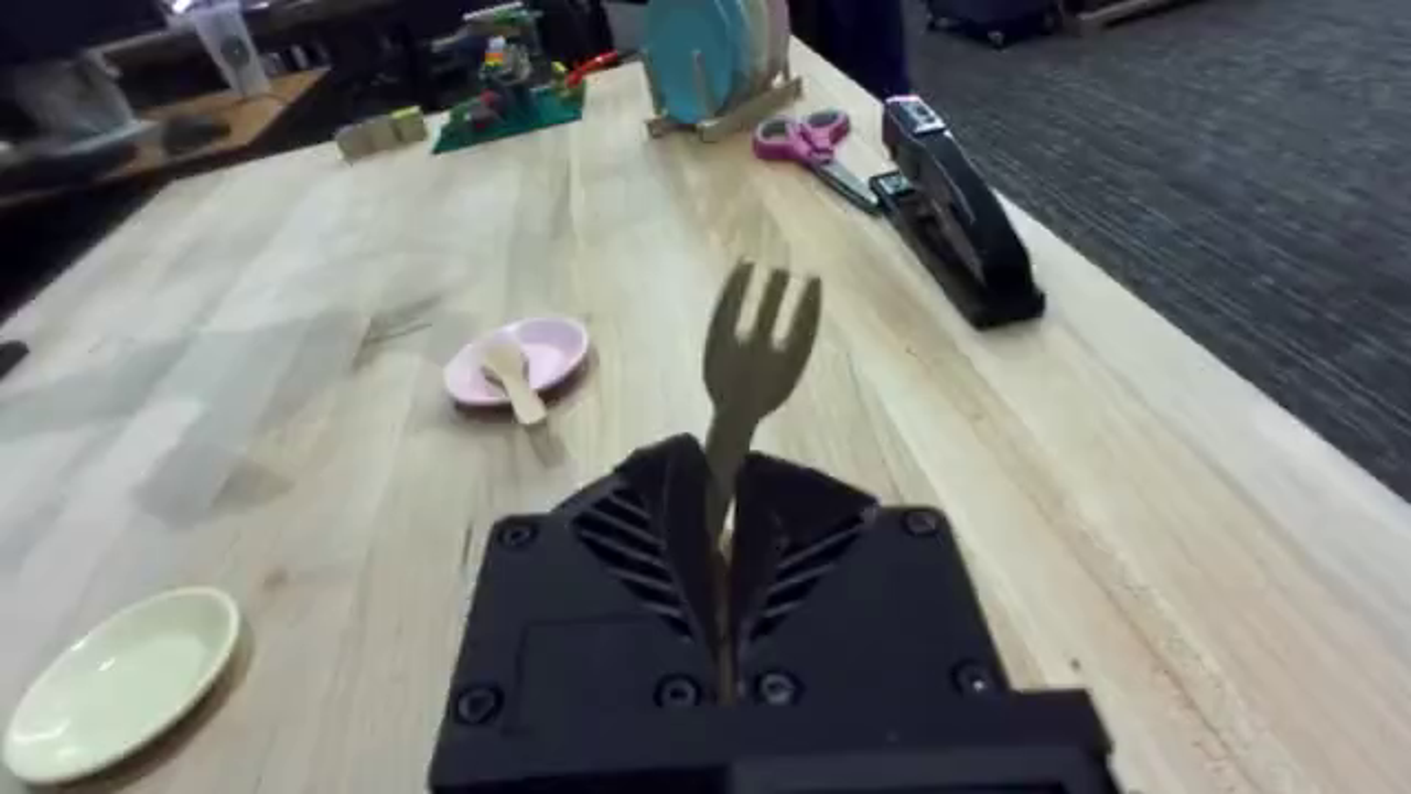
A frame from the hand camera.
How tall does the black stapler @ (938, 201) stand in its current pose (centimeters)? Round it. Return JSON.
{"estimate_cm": 6}
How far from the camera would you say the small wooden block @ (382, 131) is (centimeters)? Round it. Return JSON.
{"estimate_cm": 89}
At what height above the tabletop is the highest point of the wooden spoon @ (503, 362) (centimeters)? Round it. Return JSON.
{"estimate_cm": 2}
